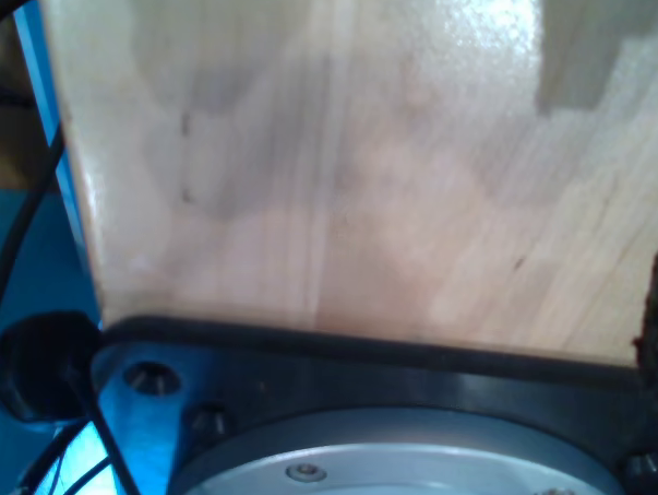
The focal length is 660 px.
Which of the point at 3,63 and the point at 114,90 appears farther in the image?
the point at 3,63

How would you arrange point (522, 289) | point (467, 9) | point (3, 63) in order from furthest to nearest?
1. point (3, 63)
2. point (522, 289)
3. point (467, 9)

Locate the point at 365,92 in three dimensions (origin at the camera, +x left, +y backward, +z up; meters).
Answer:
(-0.005, -0.098, 0.023)

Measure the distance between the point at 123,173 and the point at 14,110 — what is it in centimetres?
110.2

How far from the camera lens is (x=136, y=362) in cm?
13.6

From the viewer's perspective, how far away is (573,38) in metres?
0.09

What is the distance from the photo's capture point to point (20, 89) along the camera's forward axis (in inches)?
41.54

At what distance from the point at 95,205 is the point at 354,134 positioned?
0.05 meters

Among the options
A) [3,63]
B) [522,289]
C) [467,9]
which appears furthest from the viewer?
[3,63]

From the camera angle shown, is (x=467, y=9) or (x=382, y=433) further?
(x=382, y=433)

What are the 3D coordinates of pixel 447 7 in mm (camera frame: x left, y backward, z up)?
(-16, -90, 32)

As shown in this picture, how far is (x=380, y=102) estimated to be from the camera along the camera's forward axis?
0.10 meters

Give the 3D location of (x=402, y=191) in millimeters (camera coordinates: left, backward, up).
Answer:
(-12, -111, 9)

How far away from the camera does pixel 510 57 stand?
0.09 meters

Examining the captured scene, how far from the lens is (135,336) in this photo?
13.3 centimetres

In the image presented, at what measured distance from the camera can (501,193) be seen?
0.11 meters

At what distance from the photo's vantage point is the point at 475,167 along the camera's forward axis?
107mm

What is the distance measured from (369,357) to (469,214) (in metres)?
0.04

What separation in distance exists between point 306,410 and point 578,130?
0.08m

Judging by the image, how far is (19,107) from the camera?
42.52 inches

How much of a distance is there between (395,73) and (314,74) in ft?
0.04

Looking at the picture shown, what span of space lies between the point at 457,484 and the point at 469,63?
0.09 m

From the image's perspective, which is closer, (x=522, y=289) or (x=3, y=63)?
(x=522, y=289)
